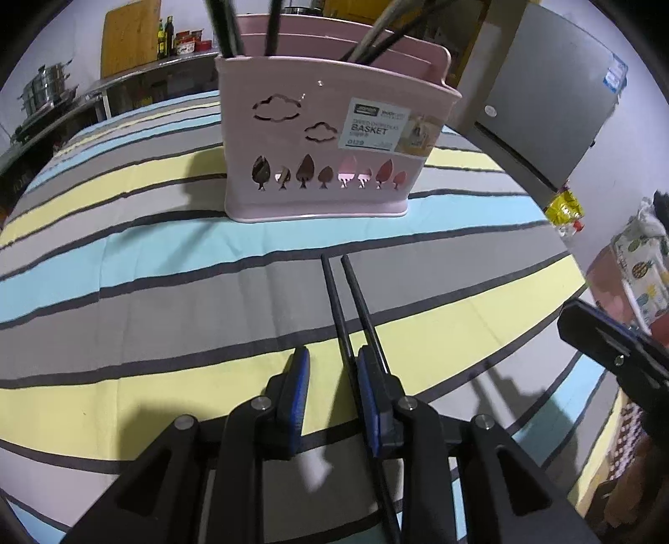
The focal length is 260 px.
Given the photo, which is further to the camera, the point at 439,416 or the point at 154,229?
the point at 154,229

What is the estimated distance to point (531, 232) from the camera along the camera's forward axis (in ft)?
0.75

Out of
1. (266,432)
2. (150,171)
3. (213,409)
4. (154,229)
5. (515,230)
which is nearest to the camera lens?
(266,432)

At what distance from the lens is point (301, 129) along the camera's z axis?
0.12m

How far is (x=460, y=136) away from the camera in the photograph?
34.5 cm

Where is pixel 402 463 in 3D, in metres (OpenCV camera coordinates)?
(0.036, 0.088, 0.104)

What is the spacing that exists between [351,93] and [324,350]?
0.14 meters

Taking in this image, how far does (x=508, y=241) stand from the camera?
210 mm

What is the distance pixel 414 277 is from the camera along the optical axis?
165 mm

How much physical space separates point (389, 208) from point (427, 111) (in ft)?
0.27

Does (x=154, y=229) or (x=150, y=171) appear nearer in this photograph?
(x=154, y=229)

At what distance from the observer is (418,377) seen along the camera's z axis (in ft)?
0.43

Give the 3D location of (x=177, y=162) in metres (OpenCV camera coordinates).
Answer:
(-0.143, -0.117, 0.189)

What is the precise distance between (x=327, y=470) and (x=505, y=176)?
41.1 cm

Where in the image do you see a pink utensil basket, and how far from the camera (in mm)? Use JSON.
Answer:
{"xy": [335, 146], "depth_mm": 137}

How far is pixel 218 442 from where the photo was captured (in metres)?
0.07

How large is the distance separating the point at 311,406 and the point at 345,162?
0.14m

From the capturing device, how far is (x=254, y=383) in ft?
0.37
